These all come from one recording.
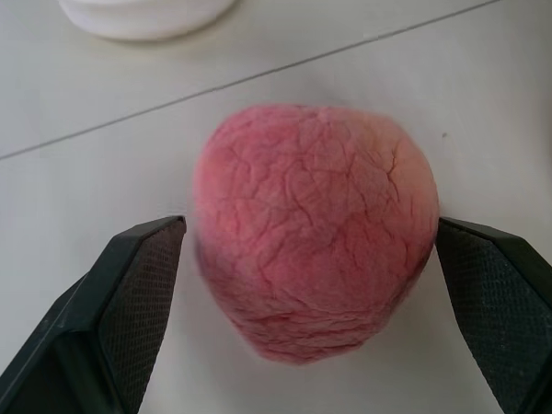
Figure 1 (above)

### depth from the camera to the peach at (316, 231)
7.2 centimetres

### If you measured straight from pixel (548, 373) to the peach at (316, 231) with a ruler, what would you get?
4.5 centimetres

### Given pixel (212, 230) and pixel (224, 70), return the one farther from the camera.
pixel (224, 70)

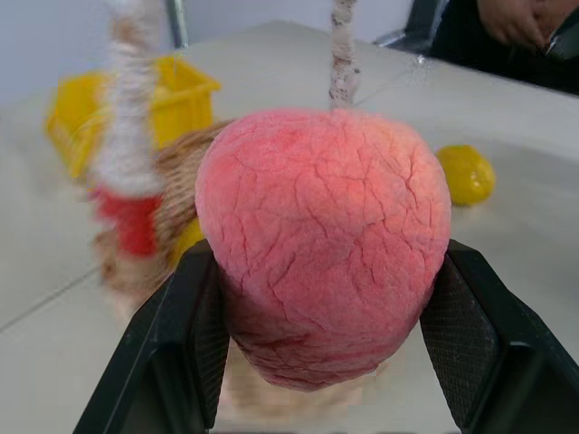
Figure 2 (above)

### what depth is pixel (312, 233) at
6.7 centimetres

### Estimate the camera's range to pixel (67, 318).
27.3 centimetres

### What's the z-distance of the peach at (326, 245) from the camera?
6.8 centimetres

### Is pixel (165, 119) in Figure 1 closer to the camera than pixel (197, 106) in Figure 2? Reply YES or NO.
YES

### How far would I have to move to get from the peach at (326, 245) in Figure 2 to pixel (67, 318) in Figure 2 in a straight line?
28.2 centimetres

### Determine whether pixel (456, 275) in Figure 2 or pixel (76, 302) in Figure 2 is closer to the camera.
pixel (456, 275) in Figure 2

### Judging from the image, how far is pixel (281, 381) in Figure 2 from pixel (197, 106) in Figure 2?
37.3 centimetres

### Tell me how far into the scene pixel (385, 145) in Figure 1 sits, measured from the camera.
7.8 centimetres

